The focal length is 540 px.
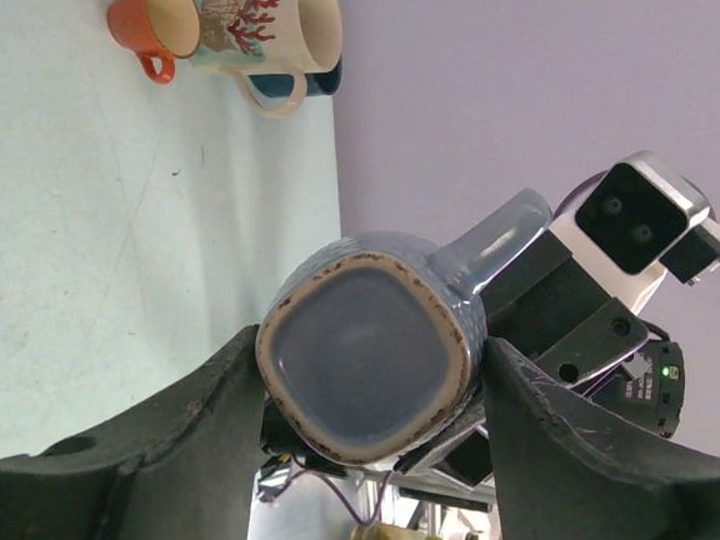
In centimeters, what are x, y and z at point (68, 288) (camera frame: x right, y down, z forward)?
(-22.9, 1.4, 43.4)

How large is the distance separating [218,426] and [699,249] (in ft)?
0.705

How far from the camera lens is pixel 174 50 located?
1.548 feet

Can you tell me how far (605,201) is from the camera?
0.783 ft

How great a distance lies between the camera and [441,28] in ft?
2.601

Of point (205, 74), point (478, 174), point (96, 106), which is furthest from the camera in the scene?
point (478, 174)

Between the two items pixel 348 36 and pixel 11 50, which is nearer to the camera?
pixel 11 50

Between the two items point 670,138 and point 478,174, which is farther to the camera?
point 478,174

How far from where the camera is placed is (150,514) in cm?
6.4

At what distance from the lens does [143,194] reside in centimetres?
49.9

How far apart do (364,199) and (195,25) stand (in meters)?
0.462

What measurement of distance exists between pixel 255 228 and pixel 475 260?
0.554m

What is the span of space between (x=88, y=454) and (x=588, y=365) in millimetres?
188

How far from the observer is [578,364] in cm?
20.7

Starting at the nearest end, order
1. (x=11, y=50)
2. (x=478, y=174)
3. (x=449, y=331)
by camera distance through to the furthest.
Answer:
1. (x=449, y=331)
2. (x=11, y=50)
3. (x=478, y=174)

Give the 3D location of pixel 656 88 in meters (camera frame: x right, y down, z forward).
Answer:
(0.397, -0.243, 0.697)

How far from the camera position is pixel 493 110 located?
79.0 cm

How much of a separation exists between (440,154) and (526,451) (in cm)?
77.7

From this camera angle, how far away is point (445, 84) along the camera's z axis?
2.657ft

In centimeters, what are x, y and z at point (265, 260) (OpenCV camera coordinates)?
(-11.8, -1.2, 68.8)

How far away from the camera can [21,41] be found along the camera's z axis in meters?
0.394

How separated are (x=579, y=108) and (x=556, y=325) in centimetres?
61.8

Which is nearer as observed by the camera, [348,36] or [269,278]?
[269,278]
